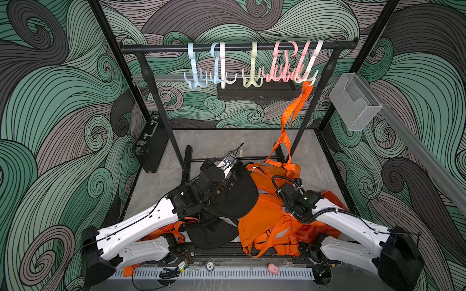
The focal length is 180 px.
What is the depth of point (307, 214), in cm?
58.3
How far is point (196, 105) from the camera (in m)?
1.152
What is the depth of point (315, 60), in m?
0.538
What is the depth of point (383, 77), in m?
0.780
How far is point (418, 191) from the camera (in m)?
0.638
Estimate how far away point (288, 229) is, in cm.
82.1
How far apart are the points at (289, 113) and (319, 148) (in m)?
0.638
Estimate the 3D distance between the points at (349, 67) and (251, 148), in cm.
69.5
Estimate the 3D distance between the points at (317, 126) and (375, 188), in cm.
56.2
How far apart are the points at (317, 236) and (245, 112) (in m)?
0.795
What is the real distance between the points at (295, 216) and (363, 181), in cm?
55.0
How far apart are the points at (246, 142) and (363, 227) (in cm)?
78.3
